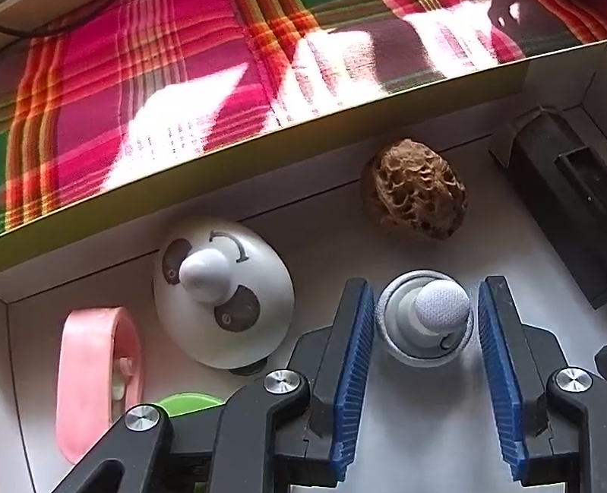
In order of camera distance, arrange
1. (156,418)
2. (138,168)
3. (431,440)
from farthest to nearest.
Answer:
1. (138,168)
2. (431,440)
3. (156,418)

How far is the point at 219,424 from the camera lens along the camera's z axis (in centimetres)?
7.8

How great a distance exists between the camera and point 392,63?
0.176 metres

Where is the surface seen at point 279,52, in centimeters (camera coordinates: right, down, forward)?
(-1.3, -8.1, 18.8)

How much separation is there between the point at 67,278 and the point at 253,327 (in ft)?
0.241

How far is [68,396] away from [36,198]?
0.097m

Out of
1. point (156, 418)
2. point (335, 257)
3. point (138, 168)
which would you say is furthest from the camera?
point (138, 168)

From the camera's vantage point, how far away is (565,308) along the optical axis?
124 mm

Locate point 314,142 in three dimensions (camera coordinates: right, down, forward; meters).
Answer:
(0.003, -0.029, 0.129)

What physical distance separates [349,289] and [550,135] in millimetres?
77

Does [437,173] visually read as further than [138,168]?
No

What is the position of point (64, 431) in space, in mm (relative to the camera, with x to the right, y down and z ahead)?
(-65, 49, 106)

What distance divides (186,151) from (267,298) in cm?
7.7

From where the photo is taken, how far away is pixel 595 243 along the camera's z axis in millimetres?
112

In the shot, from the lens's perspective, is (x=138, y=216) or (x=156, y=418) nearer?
(x=156, y=418)

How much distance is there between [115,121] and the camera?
0.601 ft

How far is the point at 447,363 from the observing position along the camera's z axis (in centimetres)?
12.4

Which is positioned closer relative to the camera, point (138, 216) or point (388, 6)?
point (138, 216)

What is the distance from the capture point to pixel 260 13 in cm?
20.8

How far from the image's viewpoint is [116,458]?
70 millimetres

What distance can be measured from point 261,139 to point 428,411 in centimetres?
8.5

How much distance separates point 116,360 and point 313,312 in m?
0.060

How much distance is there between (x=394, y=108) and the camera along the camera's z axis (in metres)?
0.127
